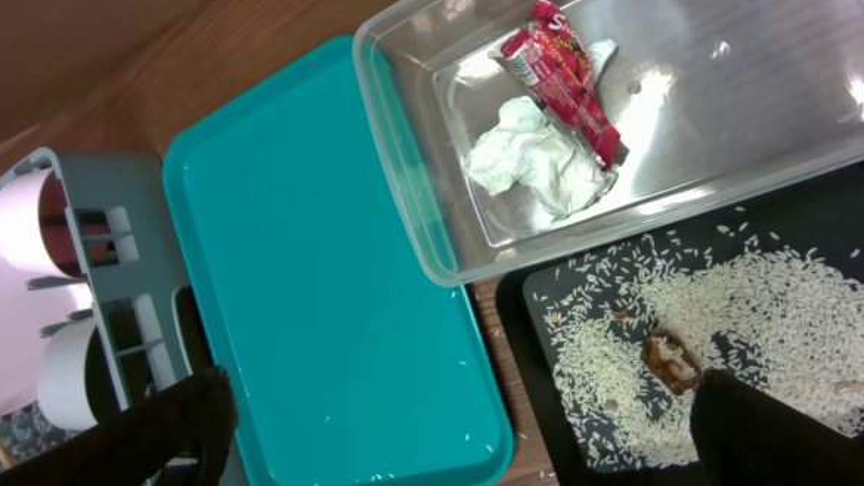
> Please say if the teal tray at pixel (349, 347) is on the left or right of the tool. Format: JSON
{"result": "left"}
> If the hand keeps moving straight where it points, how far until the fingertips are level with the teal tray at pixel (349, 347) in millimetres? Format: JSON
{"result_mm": 291}
